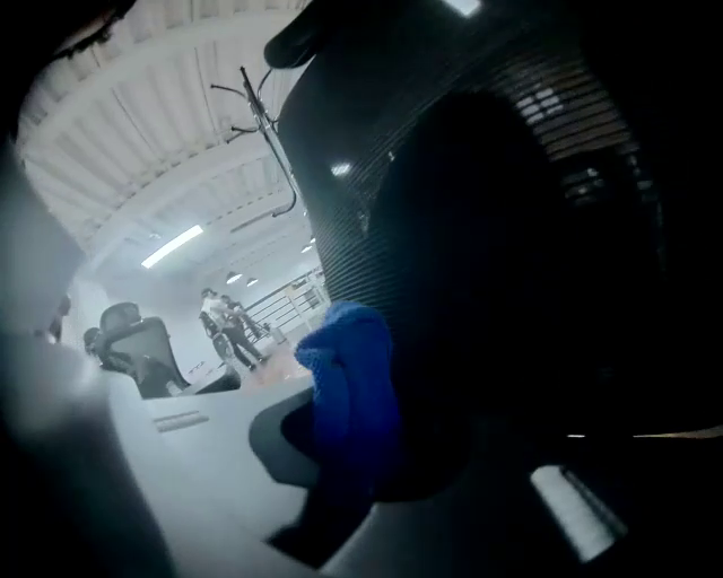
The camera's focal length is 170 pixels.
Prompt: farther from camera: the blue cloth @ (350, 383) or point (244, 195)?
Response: point (244, 195)

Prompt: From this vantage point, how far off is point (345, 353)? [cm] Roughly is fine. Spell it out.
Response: eight centimetres

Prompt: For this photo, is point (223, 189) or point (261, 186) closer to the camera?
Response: point (223, 189)

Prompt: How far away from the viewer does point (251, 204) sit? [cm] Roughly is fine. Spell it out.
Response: three hundred thirty-eight centimetres

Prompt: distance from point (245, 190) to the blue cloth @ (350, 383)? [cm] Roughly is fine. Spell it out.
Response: four hundred five centimetres

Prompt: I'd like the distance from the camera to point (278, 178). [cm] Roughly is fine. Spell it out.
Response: three hundred four centimetres

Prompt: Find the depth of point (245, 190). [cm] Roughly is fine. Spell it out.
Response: two hundred seventy-four centimetres

